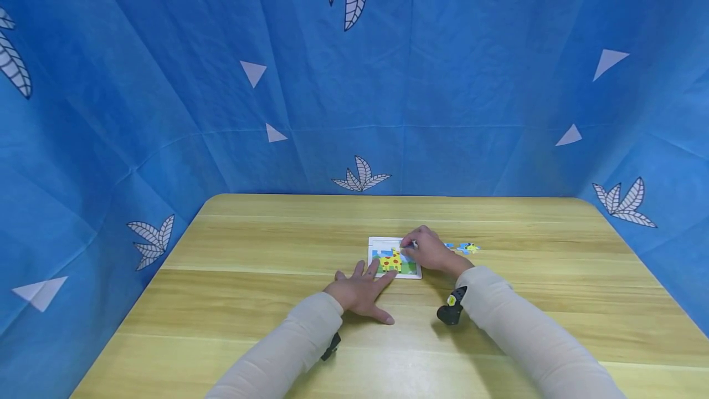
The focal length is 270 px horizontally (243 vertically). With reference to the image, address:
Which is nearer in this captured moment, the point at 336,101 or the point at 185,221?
the point at 336,101

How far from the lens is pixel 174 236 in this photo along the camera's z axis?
64.2cm

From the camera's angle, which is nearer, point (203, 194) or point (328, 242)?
point (328, 242)

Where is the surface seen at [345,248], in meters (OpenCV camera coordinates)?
(-0.015, 0.123, 0.599)

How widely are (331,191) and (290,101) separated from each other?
279mm

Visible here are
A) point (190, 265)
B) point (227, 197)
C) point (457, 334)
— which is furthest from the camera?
point (227, 197)

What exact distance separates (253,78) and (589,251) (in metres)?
0.788

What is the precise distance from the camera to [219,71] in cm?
52.2

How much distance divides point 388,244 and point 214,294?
37.2 centimetres

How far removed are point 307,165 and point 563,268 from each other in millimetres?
603

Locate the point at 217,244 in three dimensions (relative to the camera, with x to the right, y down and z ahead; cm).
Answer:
(-31.6, 11.8, 63.4)

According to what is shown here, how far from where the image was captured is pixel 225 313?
502 mm

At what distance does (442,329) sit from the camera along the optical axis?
0.467 meters

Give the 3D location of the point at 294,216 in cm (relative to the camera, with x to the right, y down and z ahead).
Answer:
(-14.6, 4.9, 68.2)

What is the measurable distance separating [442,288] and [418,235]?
11.9 cm

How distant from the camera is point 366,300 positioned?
1.445 ft

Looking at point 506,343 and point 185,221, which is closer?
point 506,343

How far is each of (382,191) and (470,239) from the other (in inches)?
9.97

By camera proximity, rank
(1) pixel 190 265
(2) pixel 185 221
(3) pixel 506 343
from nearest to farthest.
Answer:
(3) pixel 506 343
(1) pixel 190 265
(2) pixel 185 221

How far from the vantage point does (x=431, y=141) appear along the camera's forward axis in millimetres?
598

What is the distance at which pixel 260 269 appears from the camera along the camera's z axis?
1.884 feet

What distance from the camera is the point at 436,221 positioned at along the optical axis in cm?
64.2

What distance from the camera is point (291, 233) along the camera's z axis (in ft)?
2.094
